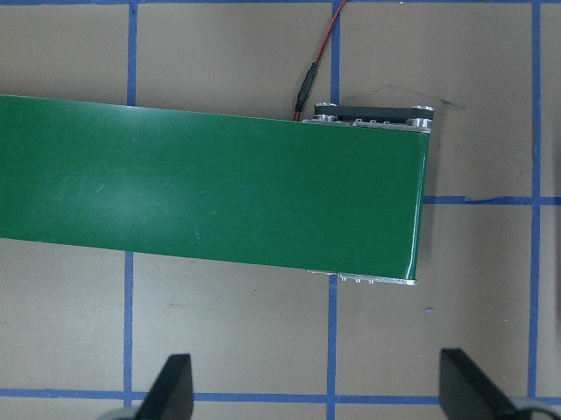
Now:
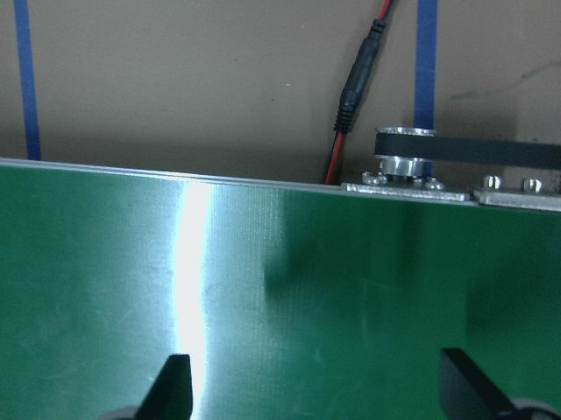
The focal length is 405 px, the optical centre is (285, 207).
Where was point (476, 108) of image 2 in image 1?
[356, 103]
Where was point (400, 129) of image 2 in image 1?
[325, 104]
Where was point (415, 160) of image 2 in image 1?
[330, 116]
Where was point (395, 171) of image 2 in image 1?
[323, 120]
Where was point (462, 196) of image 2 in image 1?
[347, 125]
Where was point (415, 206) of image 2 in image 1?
[330, 128]
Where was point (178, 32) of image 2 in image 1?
[219, 60]
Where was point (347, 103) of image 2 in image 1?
[301, 97]
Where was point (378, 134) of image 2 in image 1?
[315, 107]
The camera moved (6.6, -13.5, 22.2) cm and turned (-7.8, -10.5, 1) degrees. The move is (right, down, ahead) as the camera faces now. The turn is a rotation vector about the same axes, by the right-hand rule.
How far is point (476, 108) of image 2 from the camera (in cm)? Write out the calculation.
Same point in image 1: (356, 103)
Lens distortion: small
With the camera's turn undone = (356, 103) rotated by (7.8, 10.5, -1) degrees = (439, 32)
Parallax in y = 32 − 108 = -76 px
Pixels from centre = 32 − 207 = -175 px
Depth = (focal length × move down − pixels from centre × move ahead) / parallax = (405 × (-13.5) − (-175) × 22.2) / (-76) = (-5467.5 − (-3885)) / (-76) = -1582.5 / (-76) = 20.8 cm
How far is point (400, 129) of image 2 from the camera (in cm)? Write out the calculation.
Same point in image 1: (325, 104)
Lens distortion: small
With the camera's turn undone = (325, 104) rotated by (7.8, 10.5, -1) degrees = (404, 36)
Parallax in y = 36 − 129 = -93 px
Pixels from centre = 36 − 207 = -171 px
Depth = (focal length × move down − pixels from centre × move ahead) / parallax = (405 × (-13.5) − (-171) × 22.2) / (-93) = (-5467.5 − (-3796.2)) / (-93) = -1671.3 / (-93) = 18.0 cm
